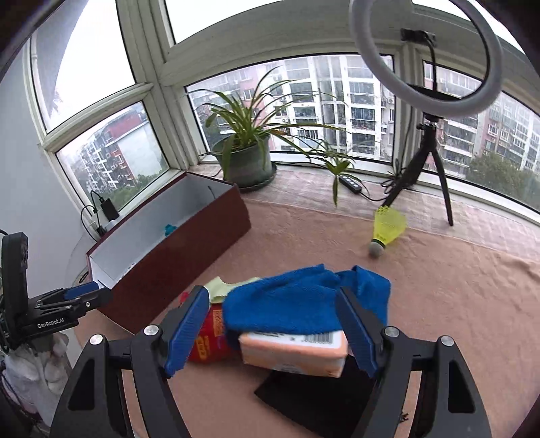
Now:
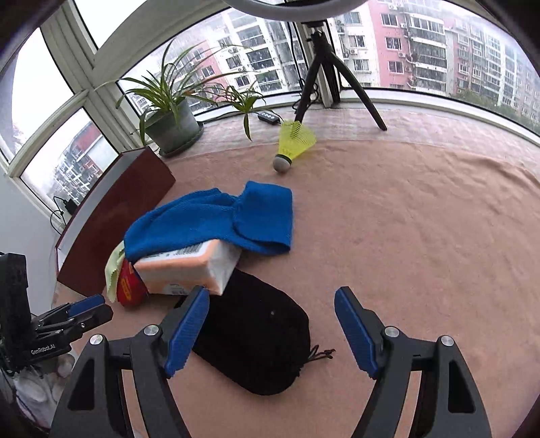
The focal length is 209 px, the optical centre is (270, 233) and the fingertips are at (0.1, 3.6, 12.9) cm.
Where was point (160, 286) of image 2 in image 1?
[269, 363]
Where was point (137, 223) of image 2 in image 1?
[242, 289]
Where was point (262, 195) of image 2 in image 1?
[374, 287]
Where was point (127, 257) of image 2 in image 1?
[228, 327]
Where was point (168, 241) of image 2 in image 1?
[291, 323]
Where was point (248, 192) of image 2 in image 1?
[365, 284]
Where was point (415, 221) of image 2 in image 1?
[468, 319]
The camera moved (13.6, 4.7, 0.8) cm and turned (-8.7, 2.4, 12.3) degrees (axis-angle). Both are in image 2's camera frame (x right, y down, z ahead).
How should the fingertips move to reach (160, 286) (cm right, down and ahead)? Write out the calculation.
Same point in image 1: (269, 363)
Lens distortion: too large to triangulate
Depth by eye ≈ 20.0 cm
Right of the camera ≈ -12.0 cm
Down from the camera ≈ 5.7 cm
Offset = (right, down, depth) − fingertips = (-12.0, 5.7, 20.0) − (0.1, 3.6, 12.9) = (-12.1, 2.1, 7.1) cm
Would the fingertips close on that exact spot? no
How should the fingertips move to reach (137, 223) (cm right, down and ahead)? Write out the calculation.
Same point in image 1: (242, 289)
Lens distortion: too large to triangulate
Depth by eye ≈ 22.0 cm
Right of the camera ≈ -16.5 cm
Down from the camera ≈ -1.3 cm
Offset = (right, down, depth) − fingertips = (-16.5, -1.3, 22.0) − (0.1, 3.6, 12.9) = (-16.6, -4.9, 9.1) cm
Would the fingertips close on that exact spot? no
